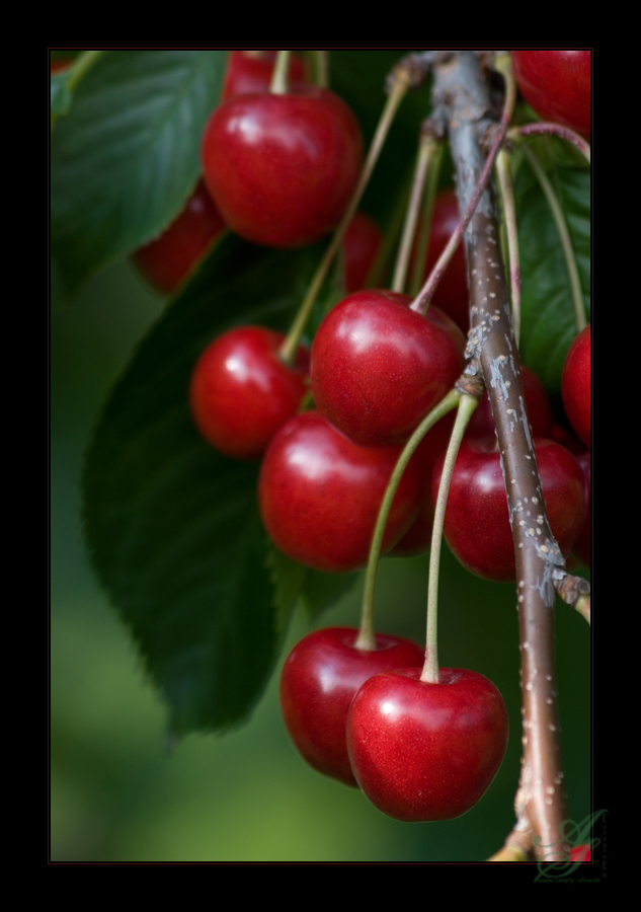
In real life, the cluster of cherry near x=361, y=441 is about 11 cm long.
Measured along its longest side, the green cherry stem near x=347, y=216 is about 5 cm.
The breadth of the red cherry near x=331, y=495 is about 2 cm.
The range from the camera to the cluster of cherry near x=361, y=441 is 19 cm.
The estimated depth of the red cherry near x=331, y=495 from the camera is 20 cm.
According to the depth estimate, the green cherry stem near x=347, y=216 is 23 cm from the camera.
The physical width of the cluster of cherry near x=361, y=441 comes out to 5 cm.
